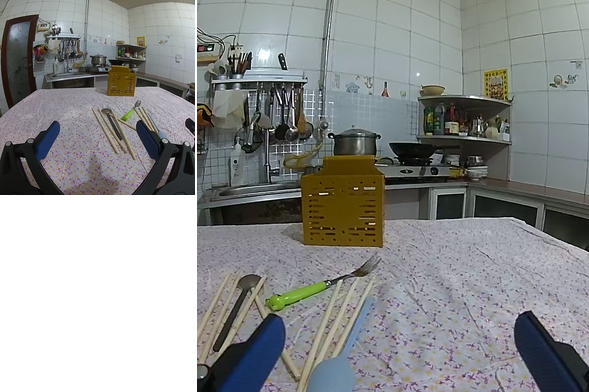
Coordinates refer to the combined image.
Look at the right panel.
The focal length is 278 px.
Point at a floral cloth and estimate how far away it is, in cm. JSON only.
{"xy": [487, 279], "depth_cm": 36.9}
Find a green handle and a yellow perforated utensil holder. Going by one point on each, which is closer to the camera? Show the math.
Green handle: pixel (317, 288), depth ≈ 32.7 cm
Yellow perforated utensil holder: pixel (343, 207), depth ≈ 48.7 cm
Comparison: 32.7 < 48.7
Answer: green handle
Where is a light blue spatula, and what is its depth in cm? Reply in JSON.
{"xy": [332, 376], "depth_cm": 18.3}
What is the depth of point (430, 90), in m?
1.957
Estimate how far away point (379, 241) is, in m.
0.502
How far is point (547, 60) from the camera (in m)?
1.558
